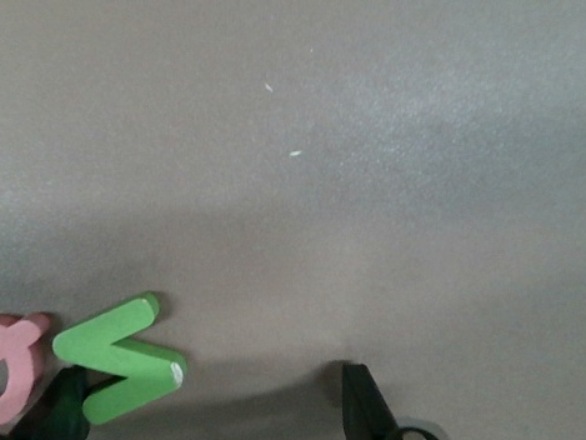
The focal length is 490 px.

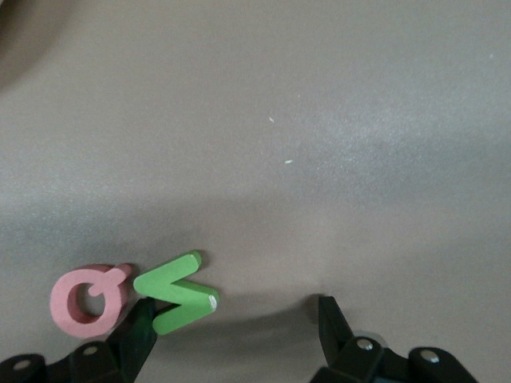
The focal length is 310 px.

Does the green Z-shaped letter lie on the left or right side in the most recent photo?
left

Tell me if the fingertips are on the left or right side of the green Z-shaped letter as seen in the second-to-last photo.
right

